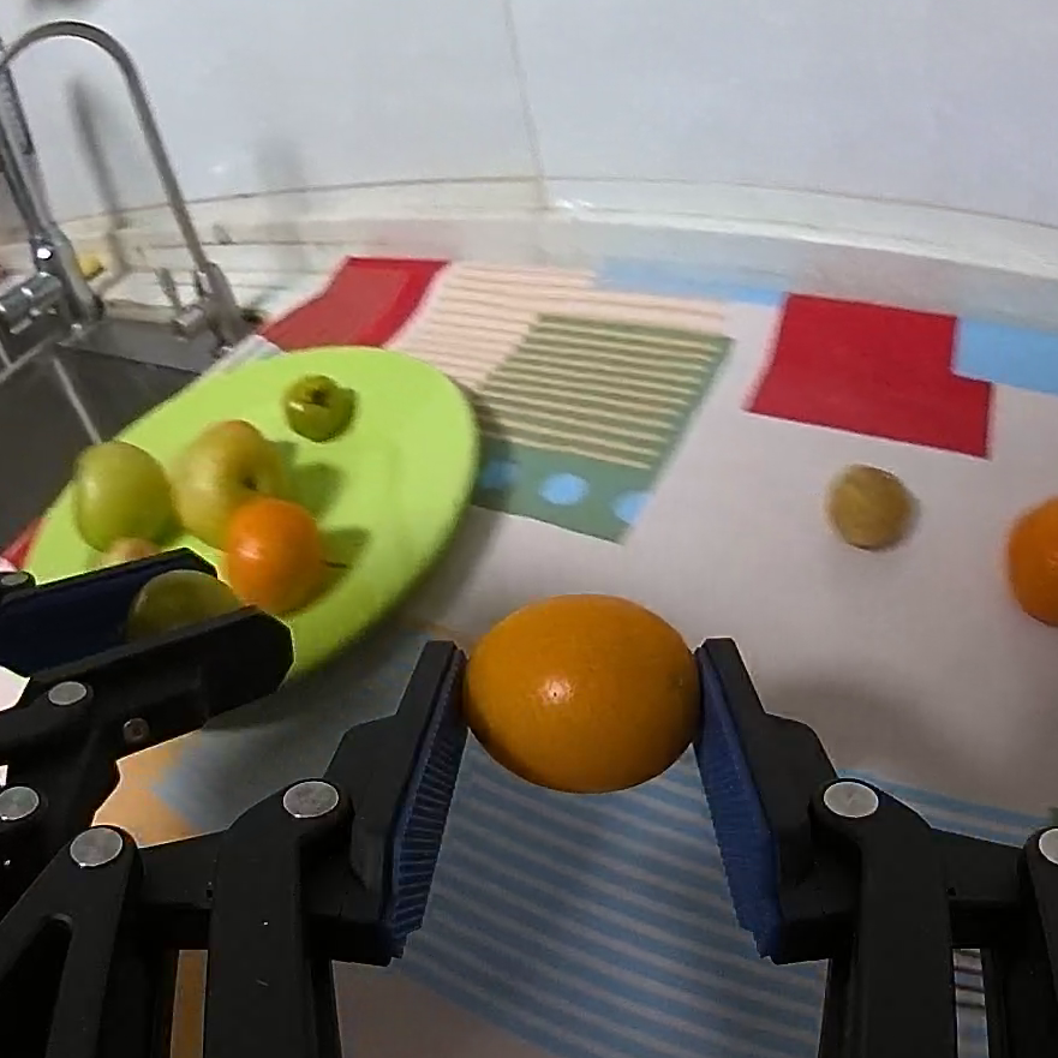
- the orange grasp width (centimeters): 3.6
- the orange near (583, 694)–the small yellowish fruit near (868, 508) distance (centimeters): 16.3
